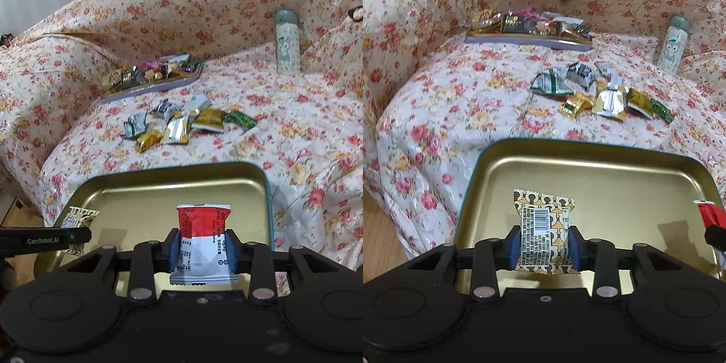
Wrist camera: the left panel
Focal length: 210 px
distance from camera to the yellow packet at (78, 220)?
Roughly 24.2 centimetres

How far is point (202, 153) from me, looking through this camera?
Roughly 31.5 centimetres

Tell me whether point (281, 173) is closer to the camera than point (139, 199). (Y/N)
Y

What depth would a depth sensor at the camera report for point (289, 38)?
Roughly 39.9 centimetres

Depth estimate for point (174, 210), please.
Roughly 27.8 centimetres

